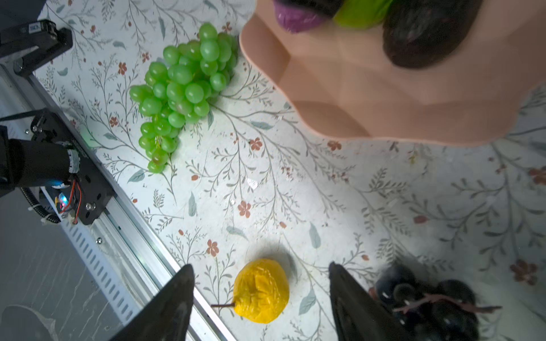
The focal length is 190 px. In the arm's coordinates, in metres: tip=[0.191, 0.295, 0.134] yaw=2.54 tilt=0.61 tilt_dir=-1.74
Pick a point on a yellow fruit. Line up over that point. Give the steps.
Yellow fruit: pixel (260, 289)
Spot straight below the gripper: (293, 224)
Gap right in the image ≈ -0.025 m
Gap up in the image ≈ -0.047 m
Image right, in the arm's axes = (cos(yaw), sin(yaw)) = (cos(2.54), sin(2.54)) = (-0.824, 0.566)
Image up, in the arm's axes = (-sin(yaw), cos(yaw)) = (-0.566, -0.824)
Move = gap right × image right + gap up × image up = -0.025 × (-0.824, 0.566) + (-0.047) × (-0.566, -0.824) = (0.047, 0.025) m
Target = tip + move = (0.191, 0.295) + (0.047, 0.025) = (0.238, 0.320) m
Length of the move = √(0.047² + 0.025²) = 0.053 m
Lined up before moving (within 0.02 m)? 0.053 ≥ 0.02, so no
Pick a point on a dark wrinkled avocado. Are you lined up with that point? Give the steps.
Dark wrinkled avocado: pixel (425, 26)
Spot straight below the gripper: (293, 224)
Gap right in the image ≈ 0.103 m
Gap up in the image ≈ 0.143 m
Image right, in the arm's axes = (cos(yaw), sin(yaw)) = (cos(2.54), sin(2.54)) = (-0.824, 0.566)
Image up, in the arm's axes = (-sin(yaw), cos(yaw)) = (-0.566, -0.824)
Move = gap right × image right + gap up × image up = 0.103 × (-0.824, 0.566) + 0.143 × (-0.566, -0.824) = (-0.166, -0.060) m
Target = tip + move = (0.191, 0.295) + (-0.166, -0.060) = (0.025, 0.235) m
Length of the move = √((-0.166)² + (-0.060)²) = 0.177 m
Lined up (within 0.02 m)? 0.177 ≥ 0.02, so no
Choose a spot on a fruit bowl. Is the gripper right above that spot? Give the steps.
Fruit bowl: pixel (353, 96)
Spot straight below the gripper: (293, 224)
Gap right in the image ≈ 0.062 m
Gap up in the image ≈ 0.119 m
Image right, in the arm's axes = (cos(yaw), sin(yaw)) = (cos(2.54), sin(2.54)) = (-0.824, 0.566)
Image up, in the arm's axes = (-sin(yaw), cos(yaw)) = (-0.566, -0.824)
Move = gap right × image right + gap up × image up = 0.062 × (-0.824, 0.566) + 0.119 × (-0.566, -0.824) = (-0.118, -0.063) m
Target = tip + move = (0.191, 0.295) + (-0.118, -0.063) = (0.073, 0.232) m
Length of the move = √((-0.118)² + (-0.063)²) = 0.134 m
Lined up (within 0.02 m)? 0.134 ≥ 0.02, so no
